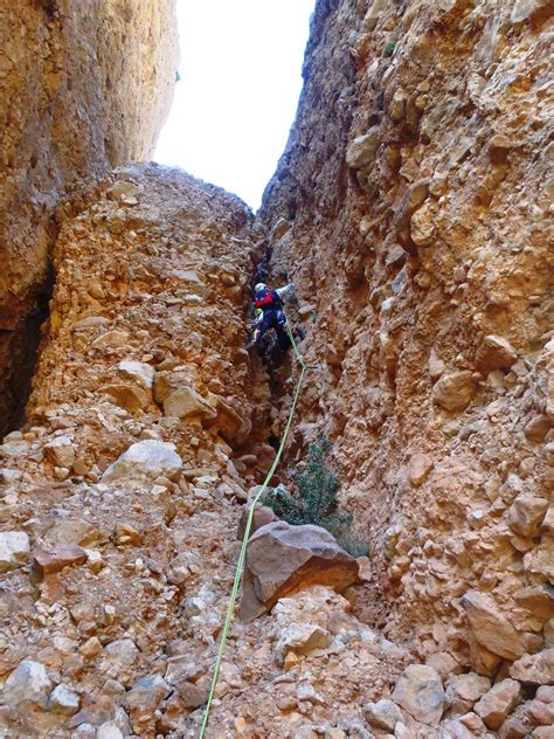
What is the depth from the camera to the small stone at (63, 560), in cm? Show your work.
Edges: (33, 563), (86, 554)
True span across the line of sight ≈ 37.2 cm
Span in pixels = √((86 - 33)² + (563 - 554)²) = 54 px
Focal length ≈ 510 px
Depth = focal length · true span / span in pixels = 510 · 37.2 / 54 = 351.3 cm
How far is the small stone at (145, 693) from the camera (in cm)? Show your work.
Edges: (127, 693), (170, 693)
True span across the line of sight ≈ 24.3 cm
Span in pixels = 170 - 127 = 43 px
Depth = focal length · true span / span in pixels = 510 · 24.3 / 43 = 288.2 cm
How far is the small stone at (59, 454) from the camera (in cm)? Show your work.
Edges: (61, 435), (61, 468)
True span across the line of sight ≈ 29.5 cm
Span in pixels = 468 - 435 = 33 px
Depth = focal length · true span / span in pixels = 510 · 29.5 / 33 = 455.9 cm
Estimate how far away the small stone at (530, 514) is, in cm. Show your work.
Edges: (533, 496), (519, 536)
True span across the line of sight ≈ 20.9 cm
Span in pixels = √((533 - 519)² + (536 - 496)²) = 42 px
Depth = focal length · true span / span in pixels = 510 · 20.9 / 42 = 253.8 cm
